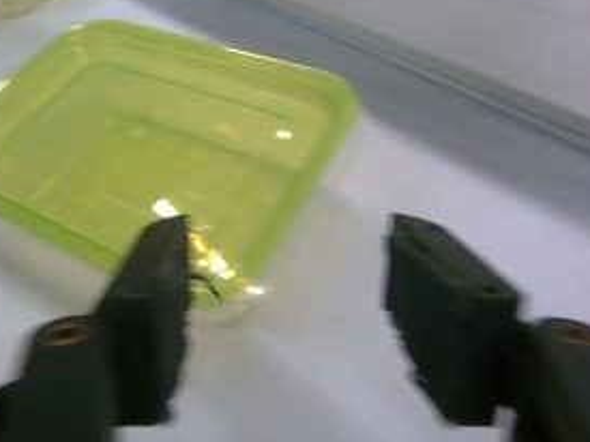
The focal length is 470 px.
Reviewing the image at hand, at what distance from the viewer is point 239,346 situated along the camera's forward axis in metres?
0.17

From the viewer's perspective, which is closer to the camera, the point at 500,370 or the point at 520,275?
the point at 500,370

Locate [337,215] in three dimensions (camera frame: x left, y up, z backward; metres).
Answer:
(-0.018, 0.002, -0.206)

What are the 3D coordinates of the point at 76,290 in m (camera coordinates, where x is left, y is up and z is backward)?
(0.094, -0.030, -0.192)

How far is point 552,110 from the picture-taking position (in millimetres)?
218

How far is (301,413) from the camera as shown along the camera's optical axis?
159mm

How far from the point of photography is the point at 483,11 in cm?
26.1

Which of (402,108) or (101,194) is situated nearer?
(101,194)

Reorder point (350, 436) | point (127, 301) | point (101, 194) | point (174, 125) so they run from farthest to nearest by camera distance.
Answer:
point (174, 125) > point (101, 194) > point (350, 436) > point (127, 301)

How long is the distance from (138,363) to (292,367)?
4.08 inches

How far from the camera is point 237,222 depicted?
205 mm

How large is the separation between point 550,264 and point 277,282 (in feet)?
0.34

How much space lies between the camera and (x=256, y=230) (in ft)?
0.65

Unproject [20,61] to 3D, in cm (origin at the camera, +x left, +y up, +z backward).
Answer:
(18.0, 10.5, -28.8)

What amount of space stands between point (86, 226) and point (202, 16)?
0.17 meters

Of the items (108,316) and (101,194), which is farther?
(101,194)

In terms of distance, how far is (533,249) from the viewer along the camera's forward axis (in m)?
0.19

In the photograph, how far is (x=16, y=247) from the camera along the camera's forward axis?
0.21 meters

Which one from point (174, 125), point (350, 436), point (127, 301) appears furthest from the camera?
point (174, 125)

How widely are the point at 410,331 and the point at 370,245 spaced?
0.11 m

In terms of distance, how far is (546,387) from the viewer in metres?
0.06

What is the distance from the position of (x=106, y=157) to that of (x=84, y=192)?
0.072 ft

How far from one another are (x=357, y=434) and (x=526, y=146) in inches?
5.90
